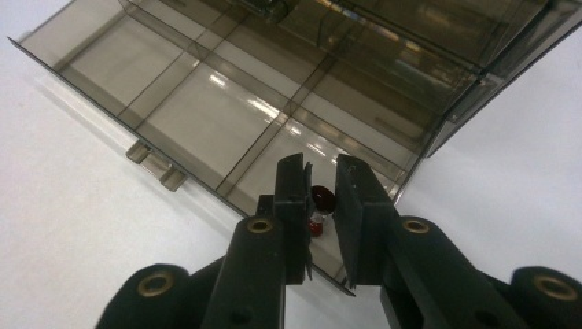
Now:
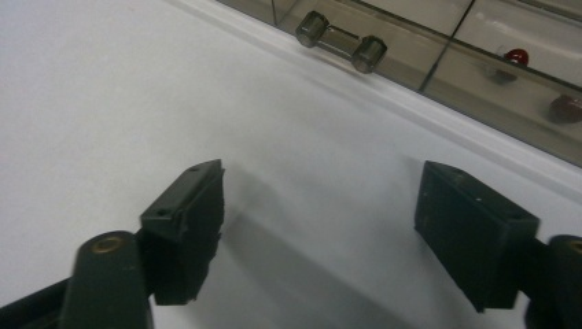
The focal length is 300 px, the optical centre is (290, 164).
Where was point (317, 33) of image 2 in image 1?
[141, 156]
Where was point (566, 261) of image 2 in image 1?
on the gripper
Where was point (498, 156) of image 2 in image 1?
hidden
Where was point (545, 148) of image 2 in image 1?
hidden
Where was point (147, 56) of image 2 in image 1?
[26, 149]
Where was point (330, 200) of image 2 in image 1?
hidden
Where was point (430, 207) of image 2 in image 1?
on the gripper
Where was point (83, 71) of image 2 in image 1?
out of view
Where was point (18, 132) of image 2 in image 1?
out of view
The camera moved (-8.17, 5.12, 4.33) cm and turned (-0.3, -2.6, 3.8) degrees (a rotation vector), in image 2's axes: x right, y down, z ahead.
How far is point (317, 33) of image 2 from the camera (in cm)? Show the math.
Same point in image 1: (141, 156)
Lens distortion: small
Without the rotation = (141, 156) rotated by (0.3, 2.6, -3.8) degrees = (157, 164)
Disparity in x = 157 - 317 = -160 px
Pixels from centre = 157 - 290 = -133 px
Depth = (focal length * move right - pixels from centre * move ahead) / disparity = (300 * (-8.17) - (-133) * 4.33) / (-160) = (-2451 - (-575.89)) / (-160) = -1875.11 / (-160) = 11.7 cm
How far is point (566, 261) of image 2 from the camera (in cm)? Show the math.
Same point in image 1: it moves with the camera, so can't triangulate
Estimated depth ~ 5.3 cm
